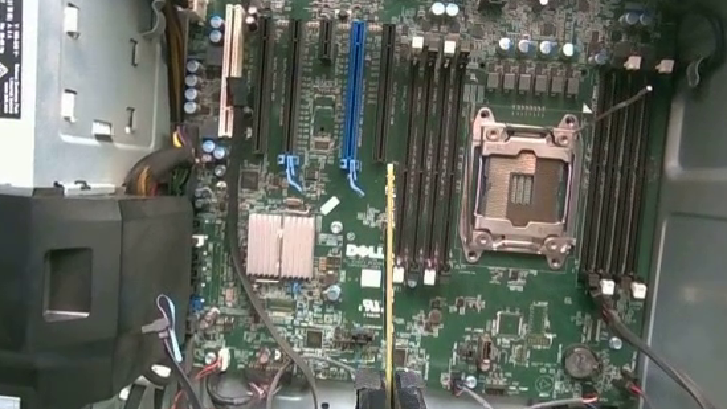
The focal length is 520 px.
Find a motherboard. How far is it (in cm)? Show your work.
Location: (473, 80)
Edge pixels: (201, 134), (658, 177)
Apparent size = √((658 - 201)² + (177 - 134)²) = 459 px
True size ≈ 30.5 cm
Depth = focal length × true size / apparent size = 520 × 30.5 / 459 = 34.6 cm
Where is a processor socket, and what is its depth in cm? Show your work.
Location: (522, 168)
Edge pixels: (516, 252), (526, 126)
Apparent size = √((526 - 516)² + (252 - 126)²) = 126 px
True size ≈ 8.3 cm
Depth = focal length × true size / apparent size = 520 × 8.3 / 126 = 34.3 cm
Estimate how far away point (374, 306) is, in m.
0.358
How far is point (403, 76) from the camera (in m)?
0.345
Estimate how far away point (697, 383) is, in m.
0.293
